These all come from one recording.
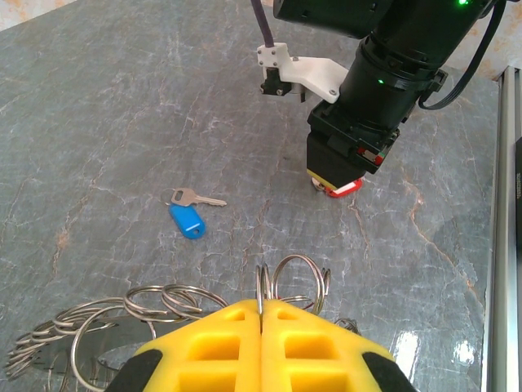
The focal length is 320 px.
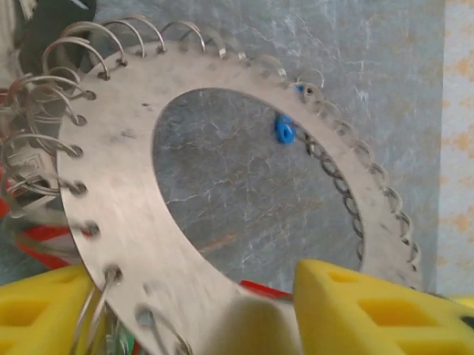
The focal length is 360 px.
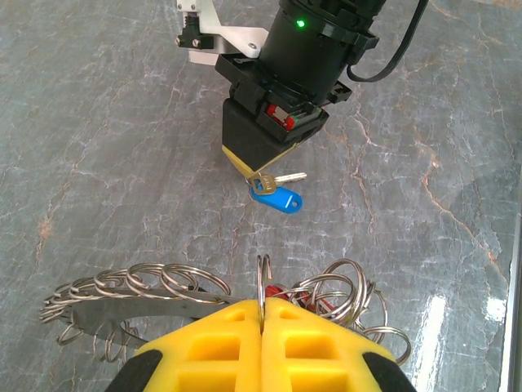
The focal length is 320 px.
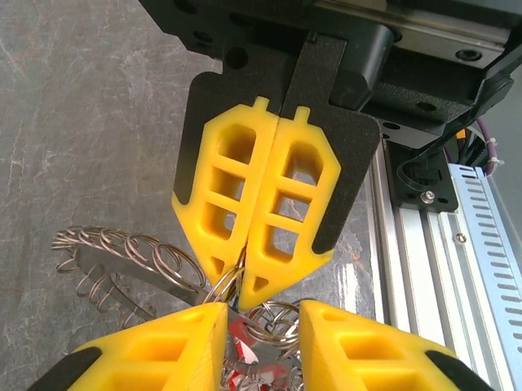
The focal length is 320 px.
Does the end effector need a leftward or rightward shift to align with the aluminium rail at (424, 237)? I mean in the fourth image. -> right
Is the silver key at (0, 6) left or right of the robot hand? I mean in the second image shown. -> left
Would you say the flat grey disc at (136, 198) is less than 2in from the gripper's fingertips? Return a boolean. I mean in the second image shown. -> True
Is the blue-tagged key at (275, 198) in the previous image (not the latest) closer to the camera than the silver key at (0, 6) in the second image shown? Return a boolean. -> False
